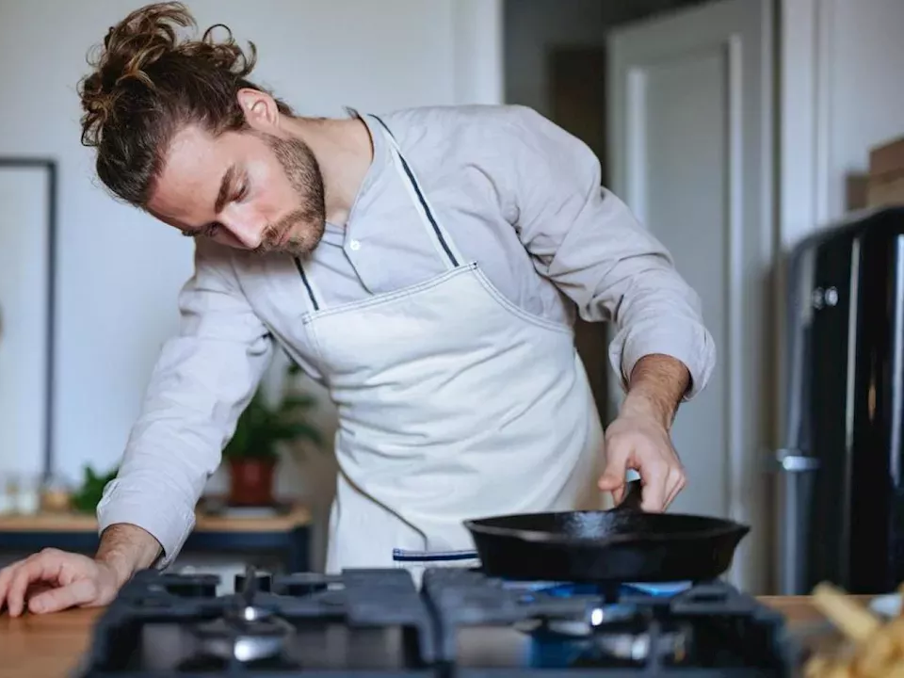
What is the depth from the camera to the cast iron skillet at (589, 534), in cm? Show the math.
Edge pixels: (465, 527), (749, 527)
Physical size across the line of sight: about 21.0 cm
Apparent size = 749 - 465 = 284 px
Focal length: about 1270 px
Distance from the camera = focal length * physical size / apparent size = 1270 * 21.0 / 284 = 93.9 cm
